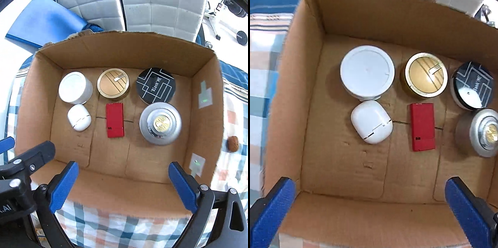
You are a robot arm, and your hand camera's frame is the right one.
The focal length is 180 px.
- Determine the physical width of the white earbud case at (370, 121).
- about 1.7 in
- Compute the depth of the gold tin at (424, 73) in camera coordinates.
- about 8.9 in
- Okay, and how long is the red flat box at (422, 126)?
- about 2.6 in
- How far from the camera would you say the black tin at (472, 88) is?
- about 8.9 in
